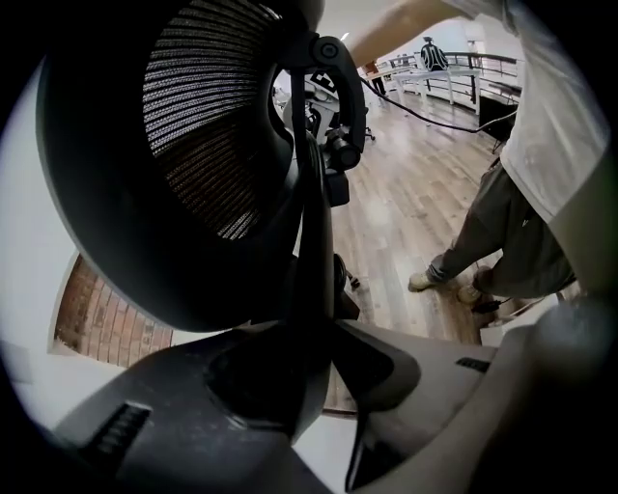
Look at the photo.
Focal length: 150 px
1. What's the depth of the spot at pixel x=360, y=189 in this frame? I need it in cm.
149.2 cm
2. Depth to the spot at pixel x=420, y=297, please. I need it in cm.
78.0 cm
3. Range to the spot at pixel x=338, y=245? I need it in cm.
130.4 cm
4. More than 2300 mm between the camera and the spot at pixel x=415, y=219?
no
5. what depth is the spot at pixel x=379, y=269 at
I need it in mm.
1011 mm
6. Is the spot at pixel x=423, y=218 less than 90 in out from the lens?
yes
